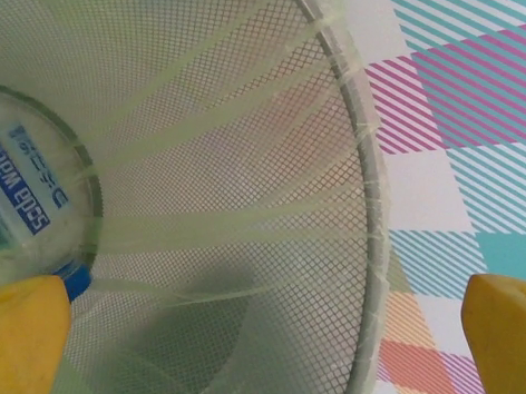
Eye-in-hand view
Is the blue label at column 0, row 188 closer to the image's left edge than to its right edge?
yes
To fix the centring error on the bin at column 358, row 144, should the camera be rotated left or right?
right
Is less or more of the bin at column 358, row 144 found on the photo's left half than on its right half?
less
